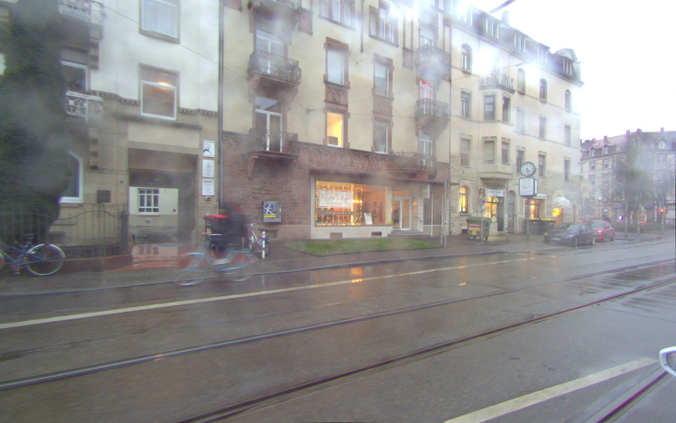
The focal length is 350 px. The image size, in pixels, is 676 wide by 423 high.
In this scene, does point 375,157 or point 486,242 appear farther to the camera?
point 375,157

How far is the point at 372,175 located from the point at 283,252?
9529 millimetres

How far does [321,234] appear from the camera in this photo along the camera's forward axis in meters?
19.4

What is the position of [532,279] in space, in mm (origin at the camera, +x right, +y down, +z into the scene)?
(4676, 1526, 8469)

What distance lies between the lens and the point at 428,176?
955 inches

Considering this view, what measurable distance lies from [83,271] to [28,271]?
1.03 m

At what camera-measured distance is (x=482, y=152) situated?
89.4ft

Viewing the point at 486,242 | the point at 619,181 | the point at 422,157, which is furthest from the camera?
the point at 619,181

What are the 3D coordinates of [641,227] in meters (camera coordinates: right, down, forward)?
(37.57, 1.60, 43.24)

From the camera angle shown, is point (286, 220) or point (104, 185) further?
point (286, 220)

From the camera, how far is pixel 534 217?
30.6 metres

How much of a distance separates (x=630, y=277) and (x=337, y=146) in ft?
47.5

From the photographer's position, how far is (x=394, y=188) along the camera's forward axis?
83.2 feet

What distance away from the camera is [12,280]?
7.52m

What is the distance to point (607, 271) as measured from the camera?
389 inches

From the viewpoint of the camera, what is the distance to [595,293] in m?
6.92

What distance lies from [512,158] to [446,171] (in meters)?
8.94

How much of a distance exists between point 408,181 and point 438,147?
3.79m

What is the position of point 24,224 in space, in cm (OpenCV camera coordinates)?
(-766, 24, 841)

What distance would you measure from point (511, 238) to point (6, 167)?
78.8 feet

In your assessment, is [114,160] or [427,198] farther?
[427,198]

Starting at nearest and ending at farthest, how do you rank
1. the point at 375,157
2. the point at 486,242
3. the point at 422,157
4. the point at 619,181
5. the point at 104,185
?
1. the point at 104,185
2. the point at 486,242
3. the point at 375,157
4. the point at 422,157
5. the point at 619,181

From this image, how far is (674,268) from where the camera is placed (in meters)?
10.4
